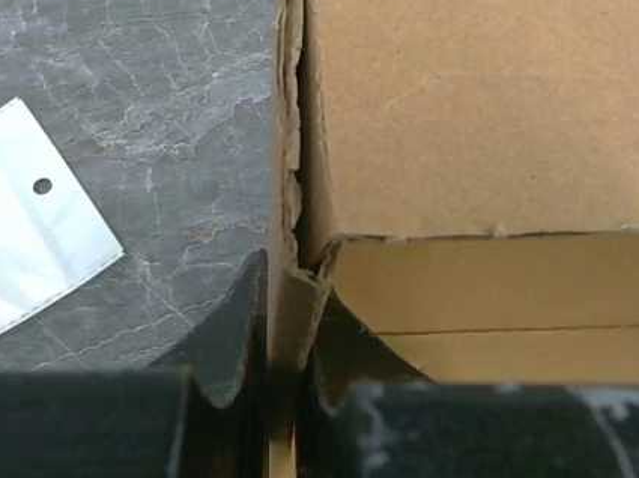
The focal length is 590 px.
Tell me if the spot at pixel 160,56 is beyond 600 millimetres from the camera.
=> No.
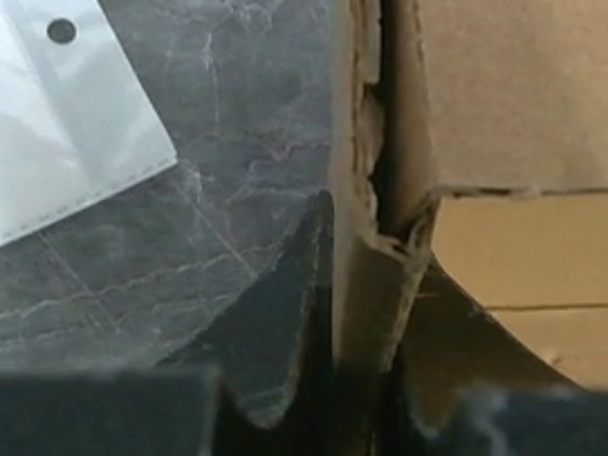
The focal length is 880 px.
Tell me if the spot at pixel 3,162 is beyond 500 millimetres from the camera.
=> No.
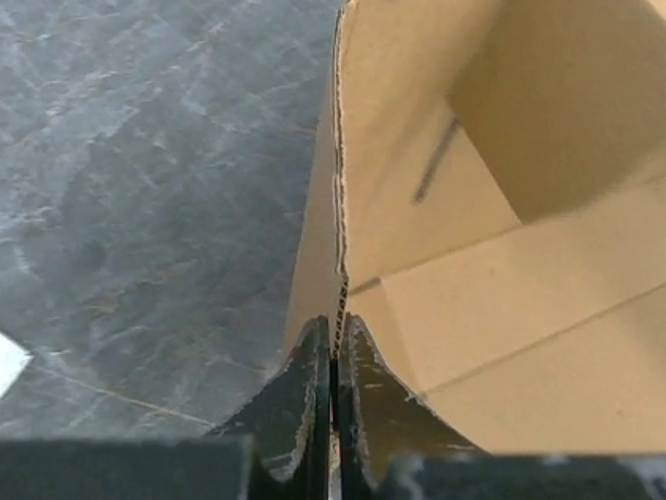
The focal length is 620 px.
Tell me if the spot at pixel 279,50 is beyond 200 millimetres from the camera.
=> Yes.
